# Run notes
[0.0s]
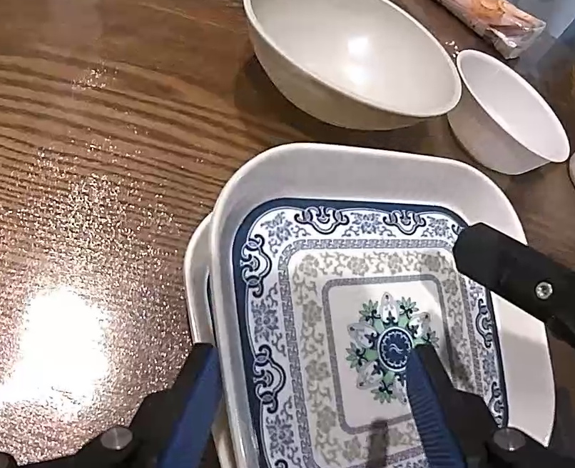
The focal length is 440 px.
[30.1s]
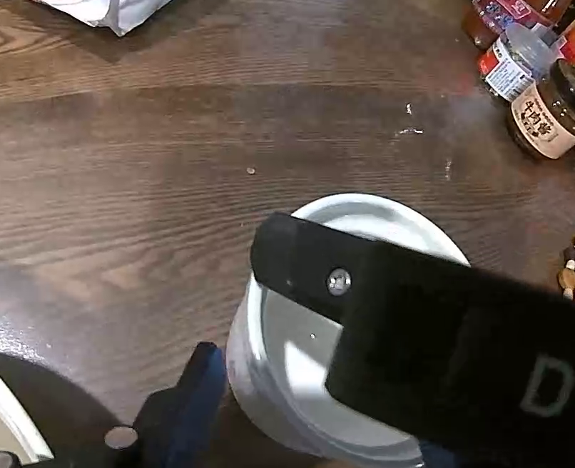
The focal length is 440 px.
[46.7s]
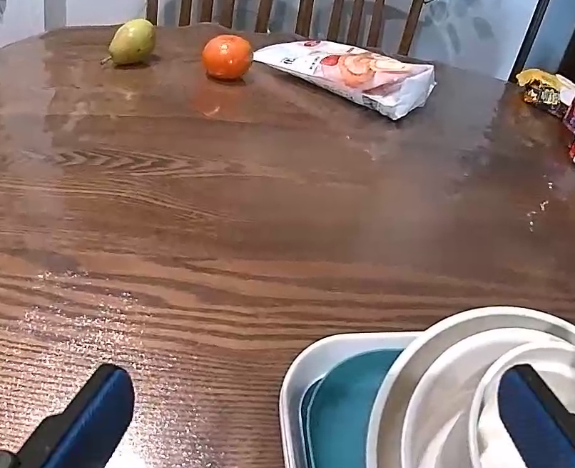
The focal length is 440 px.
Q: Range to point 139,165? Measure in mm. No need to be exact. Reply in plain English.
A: 338 millimeters from the camera.
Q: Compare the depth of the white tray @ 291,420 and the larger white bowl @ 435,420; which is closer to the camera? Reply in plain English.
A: The larger white bowl, I think.
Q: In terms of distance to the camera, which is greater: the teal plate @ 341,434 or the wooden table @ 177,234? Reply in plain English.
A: That's the wooden table.
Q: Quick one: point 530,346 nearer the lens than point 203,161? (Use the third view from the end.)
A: yes
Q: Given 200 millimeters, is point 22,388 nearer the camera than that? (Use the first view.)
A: yes
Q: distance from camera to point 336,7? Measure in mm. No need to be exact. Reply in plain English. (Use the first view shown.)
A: Looks like 268 millimeters.
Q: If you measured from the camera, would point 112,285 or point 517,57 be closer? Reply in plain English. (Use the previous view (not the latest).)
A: Point 112,285.
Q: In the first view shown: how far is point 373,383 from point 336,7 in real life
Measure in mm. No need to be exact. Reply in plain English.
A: I get 239 millimeters.
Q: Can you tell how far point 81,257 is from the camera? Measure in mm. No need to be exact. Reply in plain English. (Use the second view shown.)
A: Depth: 155 millimeters.
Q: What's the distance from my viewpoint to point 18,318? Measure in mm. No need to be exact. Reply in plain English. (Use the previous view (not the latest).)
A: Around 136 millimeters.
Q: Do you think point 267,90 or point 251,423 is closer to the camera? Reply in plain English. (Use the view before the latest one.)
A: Point 251,423, by the look of it.
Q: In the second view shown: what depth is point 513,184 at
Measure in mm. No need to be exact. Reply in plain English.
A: Approximately 272 millimeters.
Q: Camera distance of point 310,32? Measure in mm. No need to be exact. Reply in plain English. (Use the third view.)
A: Somewhere near 1293 millimeters.
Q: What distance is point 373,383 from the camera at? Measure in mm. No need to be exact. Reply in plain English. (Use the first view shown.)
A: Depth: 147 millimeters.
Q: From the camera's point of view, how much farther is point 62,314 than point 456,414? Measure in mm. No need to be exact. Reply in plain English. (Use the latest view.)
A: Point 62,314 sits 77 millimeters further back.
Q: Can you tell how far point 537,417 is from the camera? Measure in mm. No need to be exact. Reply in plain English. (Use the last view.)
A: It's 87 millimeters away.
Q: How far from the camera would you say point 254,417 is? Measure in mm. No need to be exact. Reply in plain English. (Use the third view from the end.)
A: Maybe 130 millimeters.
